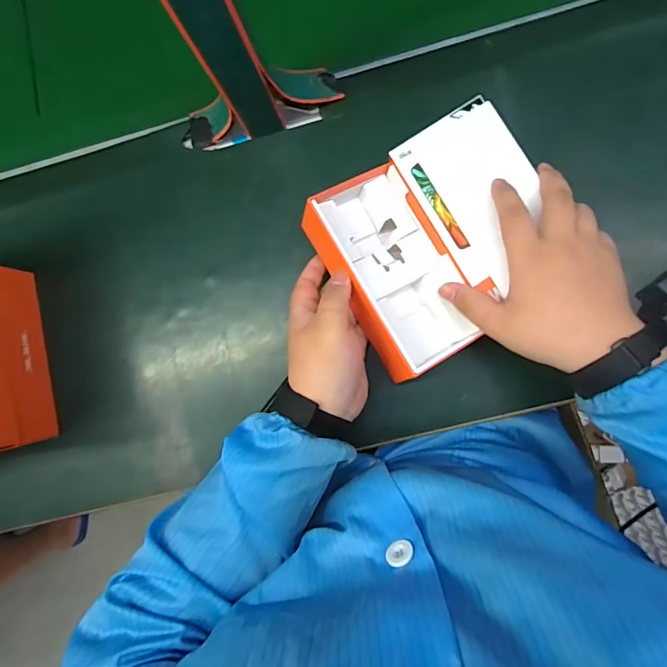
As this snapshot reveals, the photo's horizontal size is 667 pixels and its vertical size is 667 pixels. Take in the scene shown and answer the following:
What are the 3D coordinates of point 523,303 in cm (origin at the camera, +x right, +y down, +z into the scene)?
(15.4, -2.4, 34.8)

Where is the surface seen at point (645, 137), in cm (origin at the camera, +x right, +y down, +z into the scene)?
(32.8, -20.5, 44.4)

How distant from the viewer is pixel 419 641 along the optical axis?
225mm

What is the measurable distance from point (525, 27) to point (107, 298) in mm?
547

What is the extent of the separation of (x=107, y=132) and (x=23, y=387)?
33.6cm

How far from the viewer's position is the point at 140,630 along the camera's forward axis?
0.316 meters

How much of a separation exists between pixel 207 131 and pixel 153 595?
1.462 ft

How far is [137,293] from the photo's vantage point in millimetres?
511

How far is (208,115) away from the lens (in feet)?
1.606

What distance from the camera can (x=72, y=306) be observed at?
0.532 meters

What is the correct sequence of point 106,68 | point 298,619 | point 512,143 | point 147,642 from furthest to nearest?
point 106,68, point 512,143, point 147,642, point 298,619

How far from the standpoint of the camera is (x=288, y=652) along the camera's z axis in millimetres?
239

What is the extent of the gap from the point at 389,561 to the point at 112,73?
63.1 cm

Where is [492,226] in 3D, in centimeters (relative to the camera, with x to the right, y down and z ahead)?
(14.2, -9.6, 38.3)

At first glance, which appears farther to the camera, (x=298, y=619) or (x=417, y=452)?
(x=417, y=452)

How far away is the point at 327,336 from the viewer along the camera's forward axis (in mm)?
350

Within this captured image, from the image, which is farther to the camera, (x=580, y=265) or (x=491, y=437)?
(x=491, y=437)

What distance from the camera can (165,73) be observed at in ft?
1.956

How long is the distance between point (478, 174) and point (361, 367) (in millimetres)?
202

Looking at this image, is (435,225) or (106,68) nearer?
(435,225)

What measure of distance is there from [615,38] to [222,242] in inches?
18.18

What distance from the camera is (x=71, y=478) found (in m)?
0.514

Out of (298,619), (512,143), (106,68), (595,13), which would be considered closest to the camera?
(298,619)
